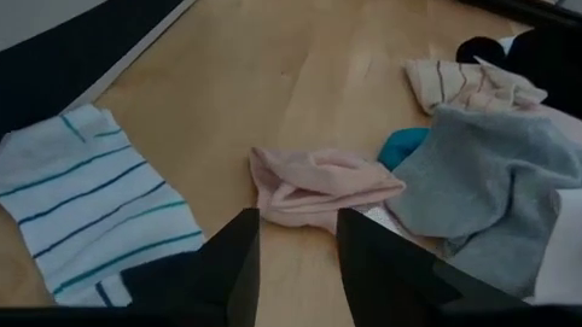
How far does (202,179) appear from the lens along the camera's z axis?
0.817 ft

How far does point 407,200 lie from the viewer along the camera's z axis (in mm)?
276

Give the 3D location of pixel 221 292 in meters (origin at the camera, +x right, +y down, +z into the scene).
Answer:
(-0.011, 0.021, 0.062)

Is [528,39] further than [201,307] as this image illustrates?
Yes

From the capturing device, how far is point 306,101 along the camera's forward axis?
0.333 m

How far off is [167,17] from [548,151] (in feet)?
0.968

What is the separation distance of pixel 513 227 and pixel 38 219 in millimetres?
273

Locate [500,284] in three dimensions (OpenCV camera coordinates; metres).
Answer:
(0.127, 0.073, 0.245)

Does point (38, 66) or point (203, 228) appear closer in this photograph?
point (38, 66)

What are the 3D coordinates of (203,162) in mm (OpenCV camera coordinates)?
(-59, -1, 259)

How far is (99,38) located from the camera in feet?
0.735

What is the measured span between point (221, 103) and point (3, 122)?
0.505 feet

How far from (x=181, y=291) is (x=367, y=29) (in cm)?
44.5

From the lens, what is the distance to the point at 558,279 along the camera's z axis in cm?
21.8

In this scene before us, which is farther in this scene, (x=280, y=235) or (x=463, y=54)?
(x=463, y=54)

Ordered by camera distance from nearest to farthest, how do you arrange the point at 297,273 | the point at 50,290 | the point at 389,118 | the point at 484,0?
the point at 50,290, the point at 297,273, the point at 389,118, the point at 484,0

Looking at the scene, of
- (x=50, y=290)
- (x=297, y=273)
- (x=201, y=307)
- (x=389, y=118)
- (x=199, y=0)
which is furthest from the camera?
(x=199, y=0)

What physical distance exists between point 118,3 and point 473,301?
239 mm

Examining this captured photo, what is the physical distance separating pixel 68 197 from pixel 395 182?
19.4 cm

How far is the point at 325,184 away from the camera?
24.3cm

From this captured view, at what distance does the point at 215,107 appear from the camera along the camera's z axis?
11.75 inches

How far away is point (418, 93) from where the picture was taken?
0.379m

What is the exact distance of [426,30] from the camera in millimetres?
498
